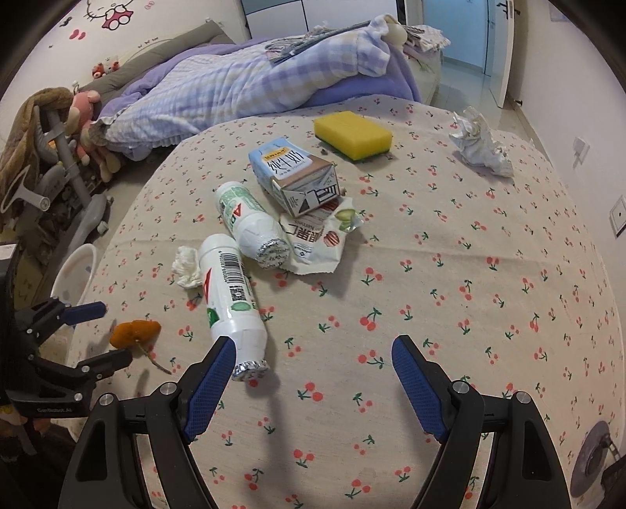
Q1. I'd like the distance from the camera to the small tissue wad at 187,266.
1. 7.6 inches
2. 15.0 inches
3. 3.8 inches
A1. 1. 7.6 inches

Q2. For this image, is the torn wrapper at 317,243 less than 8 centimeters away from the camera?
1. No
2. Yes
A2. 1. No

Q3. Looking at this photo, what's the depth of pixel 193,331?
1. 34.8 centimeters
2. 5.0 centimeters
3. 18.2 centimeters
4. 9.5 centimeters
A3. 3. 18.2 centimeters

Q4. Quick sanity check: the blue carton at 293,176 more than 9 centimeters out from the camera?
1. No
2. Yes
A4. 2. Yes

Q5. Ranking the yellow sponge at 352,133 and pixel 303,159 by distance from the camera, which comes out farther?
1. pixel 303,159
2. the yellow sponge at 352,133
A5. 2. the yellow sponge at 352,133

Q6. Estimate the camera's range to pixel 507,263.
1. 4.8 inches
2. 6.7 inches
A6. 2. 6.7 inches

